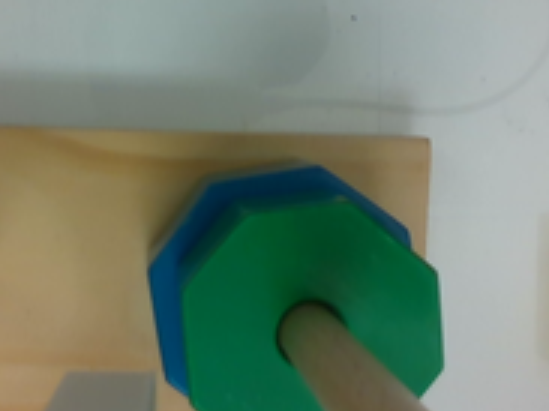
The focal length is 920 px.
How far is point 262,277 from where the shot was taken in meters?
0.21

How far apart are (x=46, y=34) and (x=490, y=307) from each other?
164 millimetres

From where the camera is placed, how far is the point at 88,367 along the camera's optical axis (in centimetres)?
27.0

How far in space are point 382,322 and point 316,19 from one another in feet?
0.36

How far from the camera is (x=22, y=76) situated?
0.900ft

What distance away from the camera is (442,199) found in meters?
0.30

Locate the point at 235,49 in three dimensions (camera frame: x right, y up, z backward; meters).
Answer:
(-0.012, 0.048, -0.283)

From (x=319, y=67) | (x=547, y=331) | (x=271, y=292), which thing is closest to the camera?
(x=271, y=292)

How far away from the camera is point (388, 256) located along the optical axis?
0.707 ft

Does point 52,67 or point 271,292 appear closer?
point 271,292

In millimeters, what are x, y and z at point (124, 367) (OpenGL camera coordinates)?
(-44, -48, -271)

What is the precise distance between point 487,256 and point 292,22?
9.7 centimetres

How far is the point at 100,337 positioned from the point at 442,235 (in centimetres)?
11.2

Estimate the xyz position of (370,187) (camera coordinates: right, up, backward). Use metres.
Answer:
(0.028, 0.005, -0.274)

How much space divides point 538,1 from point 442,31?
0.03 metres

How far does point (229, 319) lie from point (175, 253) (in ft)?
0.11

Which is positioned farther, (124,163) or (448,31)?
(448,31)

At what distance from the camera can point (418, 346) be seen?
21.9cm

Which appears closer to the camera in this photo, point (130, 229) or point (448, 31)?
point (130, 229)

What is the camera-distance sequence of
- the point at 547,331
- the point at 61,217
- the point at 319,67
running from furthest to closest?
the point at 547,331 → the point at 319,67 → the point at 61,217

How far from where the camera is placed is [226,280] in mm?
211

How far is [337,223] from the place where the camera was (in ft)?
0.70

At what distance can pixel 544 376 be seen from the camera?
0.31m
